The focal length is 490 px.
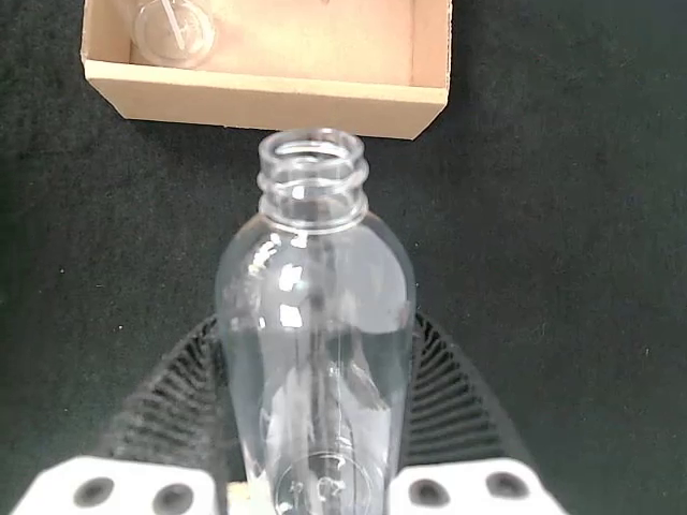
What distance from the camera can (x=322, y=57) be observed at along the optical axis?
25.5 cm

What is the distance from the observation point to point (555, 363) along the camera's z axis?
0.265 m

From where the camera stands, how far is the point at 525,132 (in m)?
0.268

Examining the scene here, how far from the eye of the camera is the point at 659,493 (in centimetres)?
26.7

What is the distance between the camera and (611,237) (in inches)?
10.68

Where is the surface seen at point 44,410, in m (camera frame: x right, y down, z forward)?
(-0.140, 0.075, 0.234)

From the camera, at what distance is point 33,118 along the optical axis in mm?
235

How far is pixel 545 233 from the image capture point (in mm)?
268

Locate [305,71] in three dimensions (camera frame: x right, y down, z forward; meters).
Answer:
(-0.016, -0.094, 0.253)

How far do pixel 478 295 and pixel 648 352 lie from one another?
0.102m

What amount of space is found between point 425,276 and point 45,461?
8.20 inches

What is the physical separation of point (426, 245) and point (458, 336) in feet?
0.169

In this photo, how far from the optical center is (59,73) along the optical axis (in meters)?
0.237

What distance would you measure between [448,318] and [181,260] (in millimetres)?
141

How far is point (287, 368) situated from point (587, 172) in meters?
0.232

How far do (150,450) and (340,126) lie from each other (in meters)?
0.187

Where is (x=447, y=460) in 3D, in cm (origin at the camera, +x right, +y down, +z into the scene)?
(1.9, 3.6, 8.4)

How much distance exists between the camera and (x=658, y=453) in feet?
0.879
